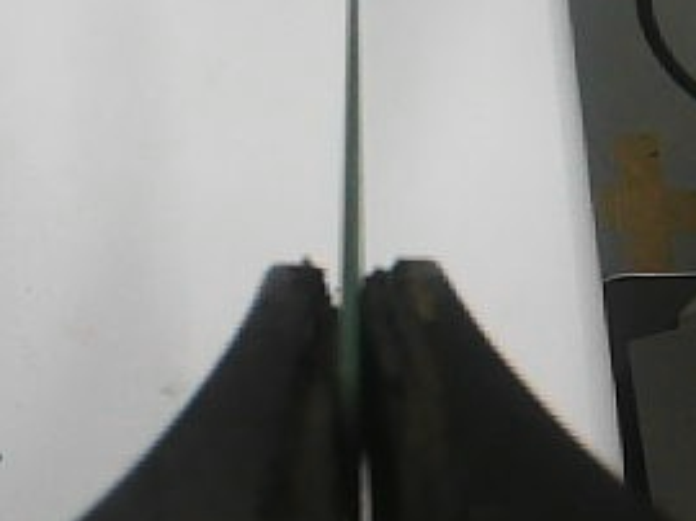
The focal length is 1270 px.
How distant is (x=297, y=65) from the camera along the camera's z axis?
355 millimetres

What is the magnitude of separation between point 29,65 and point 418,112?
0.109m

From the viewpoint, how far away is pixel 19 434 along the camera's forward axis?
31.8 centimetres

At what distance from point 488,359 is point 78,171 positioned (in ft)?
0.849

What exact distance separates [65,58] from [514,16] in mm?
129

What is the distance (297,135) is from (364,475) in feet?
0.784

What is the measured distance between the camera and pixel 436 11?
36.4cm

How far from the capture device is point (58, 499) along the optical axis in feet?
1.030

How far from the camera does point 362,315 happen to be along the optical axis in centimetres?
10.9

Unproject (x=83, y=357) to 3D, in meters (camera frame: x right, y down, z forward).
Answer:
(-0.066, 0.024, 0.325)

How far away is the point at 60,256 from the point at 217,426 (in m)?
0.254

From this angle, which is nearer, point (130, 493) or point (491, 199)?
point (130, 493)

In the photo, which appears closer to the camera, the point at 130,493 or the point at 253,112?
the point at 130,493

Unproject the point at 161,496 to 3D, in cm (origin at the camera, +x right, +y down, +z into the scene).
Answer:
(-1.1, 1.4, 7.8)

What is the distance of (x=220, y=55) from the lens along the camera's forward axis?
354 millimetres

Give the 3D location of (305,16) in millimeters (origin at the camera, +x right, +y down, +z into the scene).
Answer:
(-12, -70, 361)

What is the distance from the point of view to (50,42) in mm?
351

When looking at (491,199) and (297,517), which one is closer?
(297,517)

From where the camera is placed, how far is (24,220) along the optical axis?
0.334 meters

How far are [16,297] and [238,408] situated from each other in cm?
25.1

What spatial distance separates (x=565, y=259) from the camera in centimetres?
34.3
